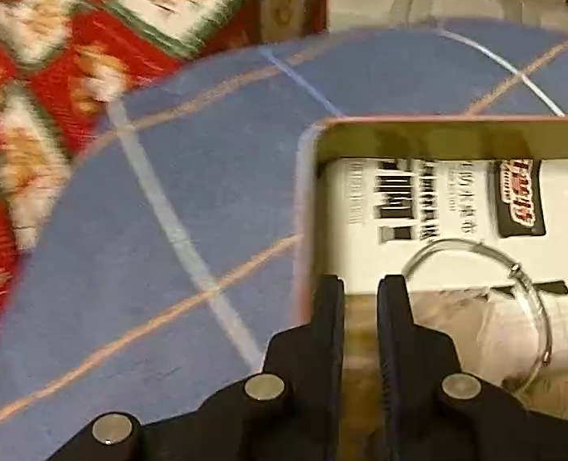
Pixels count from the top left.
the surface at (565, 137) / the surface at (308, 138) distance - 10.7 cm
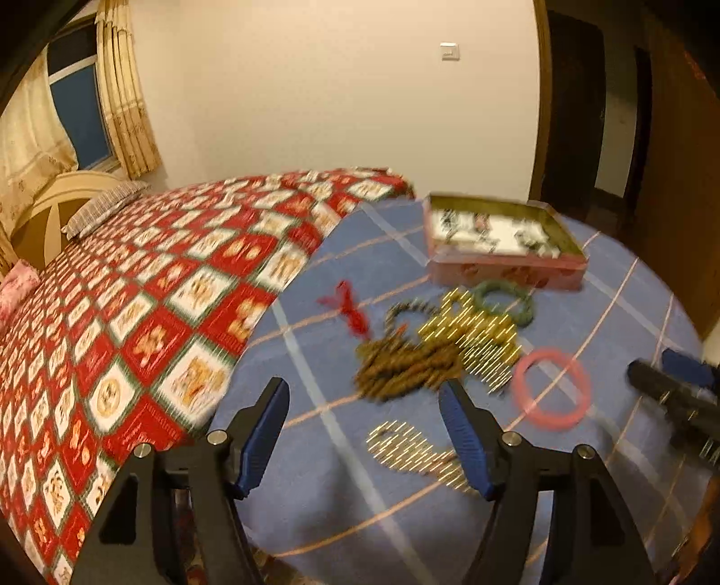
the surface at (177, 326) / the surface at (195, 398) distance - 10.6 cm
